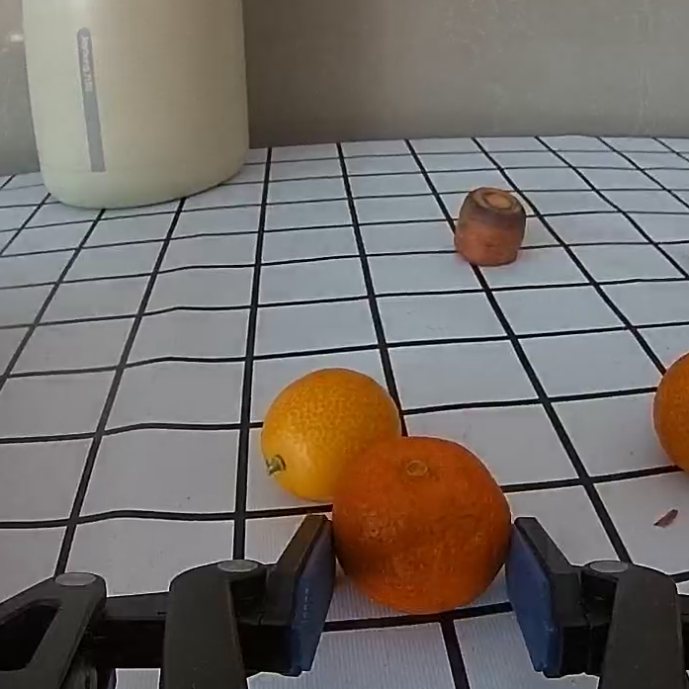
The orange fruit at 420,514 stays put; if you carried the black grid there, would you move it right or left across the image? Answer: right
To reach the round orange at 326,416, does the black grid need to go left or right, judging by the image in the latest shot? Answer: right
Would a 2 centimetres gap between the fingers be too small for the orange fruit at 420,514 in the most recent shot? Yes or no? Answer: yes
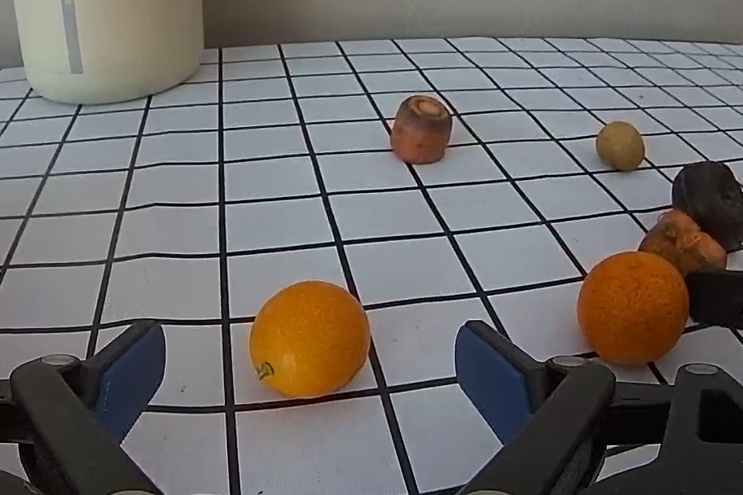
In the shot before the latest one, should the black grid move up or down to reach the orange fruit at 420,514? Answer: down
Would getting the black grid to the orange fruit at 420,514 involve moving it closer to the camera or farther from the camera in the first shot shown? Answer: closer
